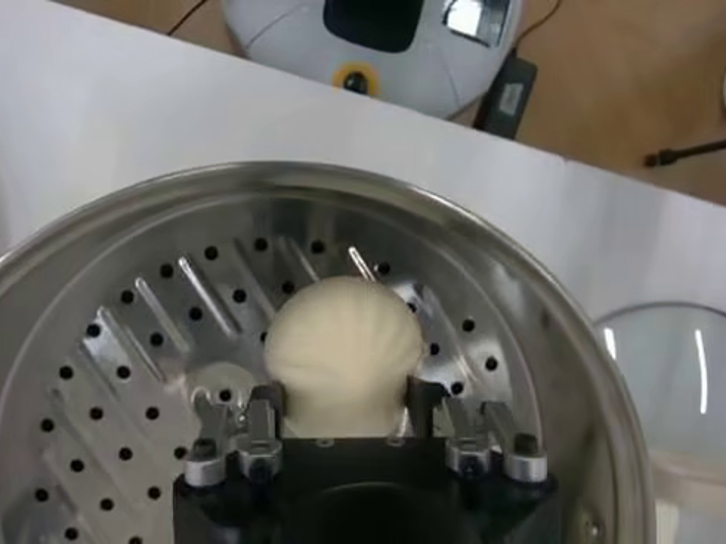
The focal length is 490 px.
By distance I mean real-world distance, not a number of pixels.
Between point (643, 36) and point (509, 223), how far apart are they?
112.5cm

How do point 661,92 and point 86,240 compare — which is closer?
point 86,240

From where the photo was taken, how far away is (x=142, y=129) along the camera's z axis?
0.36m

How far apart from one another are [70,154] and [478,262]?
31.0cm

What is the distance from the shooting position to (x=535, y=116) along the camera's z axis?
3.940 ft

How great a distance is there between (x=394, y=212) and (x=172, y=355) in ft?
0.42

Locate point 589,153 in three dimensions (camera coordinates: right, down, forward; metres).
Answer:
(0.548, -0.289, 1.231)

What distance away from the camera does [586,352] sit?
19.7 centimetres

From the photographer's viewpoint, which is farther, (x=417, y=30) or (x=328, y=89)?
(x=417, y=30)

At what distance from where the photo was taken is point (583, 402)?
0.734 feet

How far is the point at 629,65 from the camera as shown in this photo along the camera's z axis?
1.24m

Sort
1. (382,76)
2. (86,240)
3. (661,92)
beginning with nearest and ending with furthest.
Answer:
(86,240)
(382,76)
(661,92)

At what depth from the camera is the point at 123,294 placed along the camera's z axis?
8.91 inches

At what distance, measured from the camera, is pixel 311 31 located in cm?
86.1

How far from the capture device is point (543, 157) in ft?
1.39

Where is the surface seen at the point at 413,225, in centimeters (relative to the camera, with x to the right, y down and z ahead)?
(2.4, -2.3, 24.2)

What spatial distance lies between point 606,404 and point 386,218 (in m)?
0.12
